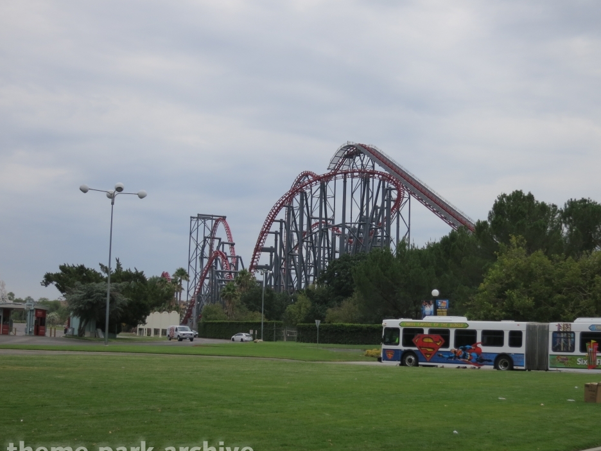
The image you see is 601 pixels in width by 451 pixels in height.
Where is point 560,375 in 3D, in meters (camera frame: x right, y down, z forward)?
(9.19, 5.30, 25.94)

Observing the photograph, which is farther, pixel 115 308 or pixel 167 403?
pixel 115 308

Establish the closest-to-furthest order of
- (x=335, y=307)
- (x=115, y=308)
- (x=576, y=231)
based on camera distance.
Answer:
1. (x=576, y=231)
2. (x=115, y=308)
3. (x=335, y=307)

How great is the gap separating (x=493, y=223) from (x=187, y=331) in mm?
34671

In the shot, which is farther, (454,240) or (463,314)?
(454,240)

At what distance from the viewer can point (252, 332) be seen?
77.0m

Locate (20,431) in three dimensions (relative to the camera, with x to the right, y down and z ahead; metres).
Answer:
(-3.52, 2.59, 9.30)

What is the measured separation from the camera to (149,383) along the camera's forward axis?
1562 centimetres

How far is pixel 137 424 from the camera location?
10134 mm

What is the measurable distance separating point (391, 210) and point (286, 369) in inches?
1937

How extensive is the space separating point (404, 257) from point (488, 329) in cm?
3084

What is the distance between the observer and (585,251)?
44.8 metres

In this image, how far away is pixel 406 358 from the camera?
33489mm

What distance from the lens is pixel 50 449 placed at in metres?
8.33

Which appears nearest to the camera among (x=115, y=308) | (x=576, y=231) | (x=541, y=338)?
(x=541, y=338)

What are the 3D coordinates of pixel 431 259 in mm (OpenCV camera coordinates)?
(10962, 2884, 61682)

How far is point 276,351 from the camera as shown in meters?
42.6

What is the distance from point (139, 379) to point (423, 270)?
45168 mm

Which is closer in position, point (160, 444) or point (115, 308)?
point (160, 444)

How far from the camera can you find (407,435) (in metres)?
10.1

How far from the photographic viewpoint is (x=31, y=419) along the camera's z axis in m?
10.2

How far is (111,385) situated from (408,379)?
9.00 metres

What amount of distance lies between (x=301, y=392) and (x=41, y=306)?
52.4 m
